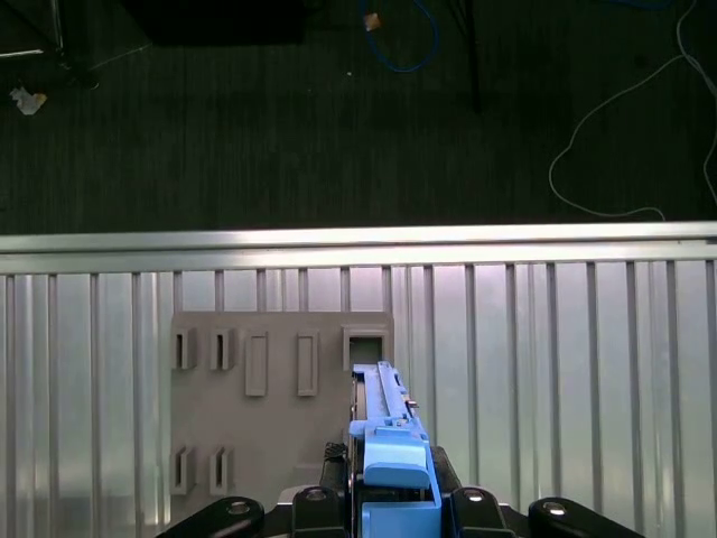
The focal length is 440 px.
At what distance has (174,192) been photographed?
1.221m

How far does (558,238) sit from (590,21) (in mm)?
1222

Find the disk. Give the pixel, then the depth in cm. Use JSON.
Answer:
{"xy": [380, 409], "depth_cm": 16.6}

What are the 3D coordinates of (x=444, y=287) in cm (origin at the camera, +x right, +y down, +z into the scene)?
(8.2, 1.2, 42.7)

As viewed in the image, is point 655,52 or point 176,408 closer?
point 176,408

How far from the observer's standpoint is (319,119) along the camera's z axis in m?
1.239

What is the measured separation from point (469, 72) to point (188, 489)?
49.45 inches

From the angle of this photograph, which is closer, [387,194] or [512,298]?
[512,298]

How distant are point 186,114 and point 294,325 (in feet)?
3.415

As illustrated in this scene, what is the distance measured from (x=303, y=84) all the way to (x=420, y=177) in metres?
0.421

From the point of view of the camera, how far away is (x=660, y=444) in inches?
16.92

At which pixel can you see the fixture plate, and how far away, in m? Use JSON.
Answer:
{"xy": [281, 416], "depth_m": 0.410}

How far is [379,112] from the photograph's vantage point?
4.090ft

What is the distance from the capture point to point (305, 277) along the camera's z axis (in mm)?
423

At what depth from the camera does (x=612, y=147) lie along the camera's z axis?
1.278 meters

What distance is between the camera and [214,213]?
122.3 centimetres

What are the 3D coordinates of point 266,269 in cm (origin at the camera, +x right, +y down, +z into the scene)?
(-8.8, -0.5, 42.2)

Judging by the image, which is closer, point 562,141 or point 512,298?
point 512,298

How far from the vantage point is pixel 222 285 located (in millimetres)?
421
